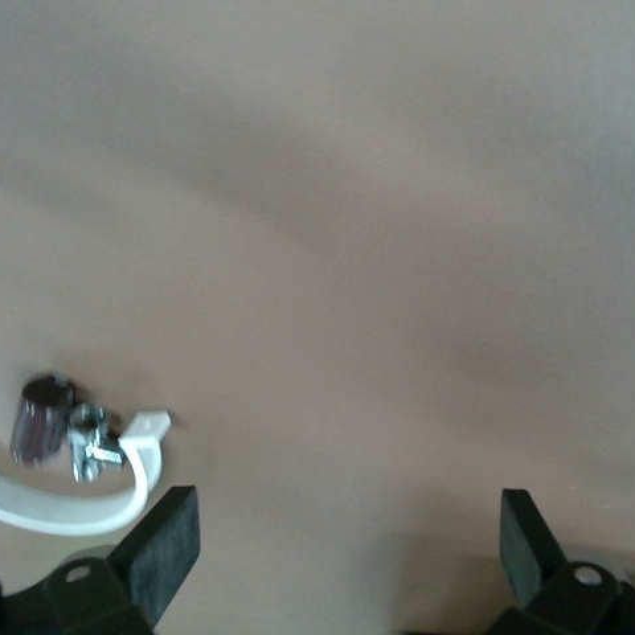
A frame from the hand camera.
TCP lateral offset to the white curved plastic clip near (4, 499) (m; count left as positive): 0.28
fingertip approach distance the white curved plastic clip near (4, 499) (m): 0.21
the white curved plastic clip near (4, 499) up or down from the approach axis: down
